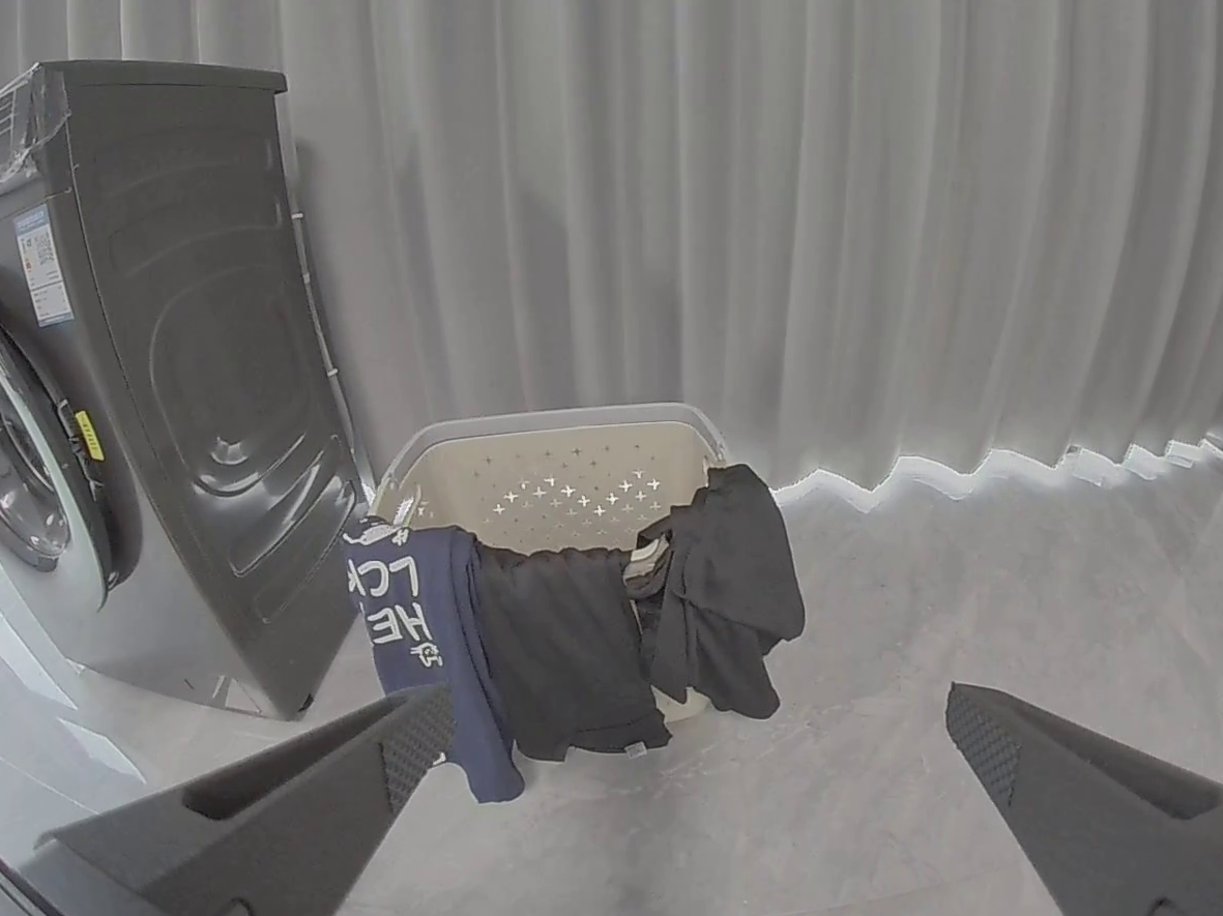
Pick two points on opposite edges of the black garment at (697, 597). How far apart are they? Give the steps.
Actual span: about 15.7 cm
Endpoints: (637, 605), (798, 585)
Span in pixels = sqrt((798 - 637)^2 + (605 - 585)^2) = 162 px
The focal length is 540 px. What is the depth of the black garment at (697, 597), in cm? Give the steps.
Distance from the camera = focal length * actual span / span in pixels = 540 * 15.7 / 162 = 52.3 cm
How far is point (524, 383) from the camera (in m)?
1.057
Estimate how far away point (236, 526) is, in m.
0.539
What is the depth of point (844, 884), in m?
0.460
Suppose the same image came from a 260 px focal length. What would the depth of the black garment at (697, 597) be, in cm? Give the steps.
Distance from the camera = focal length * actual span / span in pixels = 260 * 15.7 / 162 = 25.2 cm
